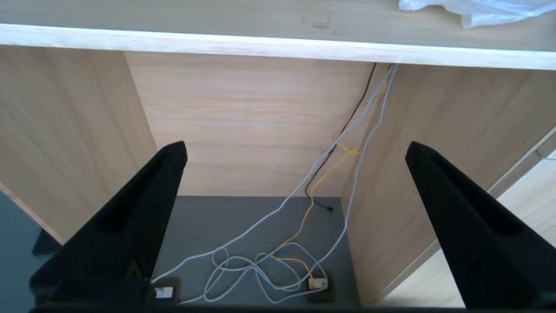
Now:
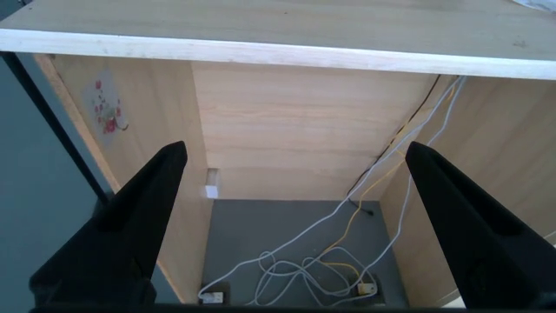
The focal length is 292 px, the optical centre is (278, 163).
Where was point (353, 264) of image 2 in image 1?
[304, 259]
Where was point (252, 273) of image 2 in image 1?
[203, 268]
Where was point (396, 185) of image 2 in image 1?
[350, 180]
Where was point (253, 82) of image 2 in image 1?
[189, 77]
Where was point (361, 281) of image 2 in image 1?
[311, 275]
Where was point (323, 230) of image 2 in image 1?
[280, 226]
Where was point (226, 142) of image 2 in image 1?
[174, 137]
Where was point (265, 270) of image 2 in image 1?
[217, 265]
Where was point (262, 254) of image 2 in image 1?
[216, 249]
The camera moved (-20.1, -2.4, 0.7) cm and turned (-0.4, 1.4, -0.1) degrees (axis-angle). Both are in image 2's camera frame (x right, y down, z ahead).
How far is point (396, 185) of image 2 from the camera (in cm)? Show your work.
Match in image 1: (350, 180)
Lens distortion: small
Without the rotation = (350, 180) rotated by (0.4, -1.4, 0.1) degrees = (342, 178)
Shift in x = 342 - 396 = -54 px
Pixels from centre = 342 - 278 = 64 px
Depth = (focal length · move right - pixels from centre · move ahead) / shift = (292 · (-20.1) - 64 · 0.7) / (-54) = (-5869.2 - 44.8) / (-54) = -5914 / (-54) = 109.5 cm
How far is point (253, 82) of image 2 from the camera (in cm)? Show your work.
Match in image 1: (189, 77)
Lens distortion: small
Without the rotation = (189, 77) rotated by (0.4, -1.4, 0.1) degrees = (181, 74)
Shift in x = 181 - 253 = -72 px
Pixels from centre = 181 - 278 = -97 px
Depth = (focal length · move right - pixels from centre · move ahead) / shift = (292 · (-20.1) - (-97) · 0.7) / (-72) = (-5869.2 - (-67.9)) / (-72) = -5801.3 / (-72) = 80.6 cm
